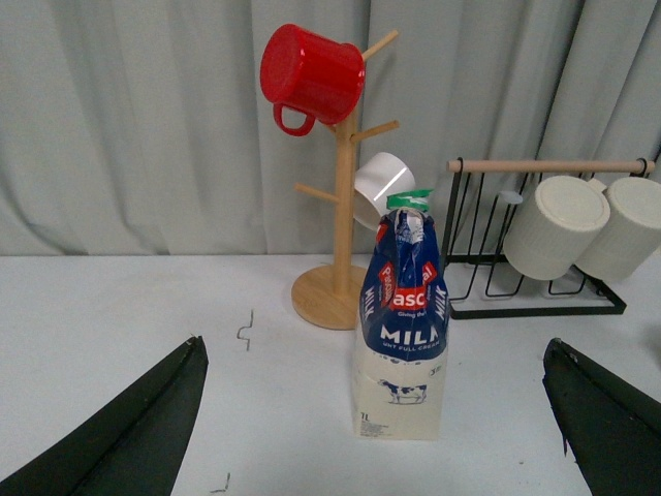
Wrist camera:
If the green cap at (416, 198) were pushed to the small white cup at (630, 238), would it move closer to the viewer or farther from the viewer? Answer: farther
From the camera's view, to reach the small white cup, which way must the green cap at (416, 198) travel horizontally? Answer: right
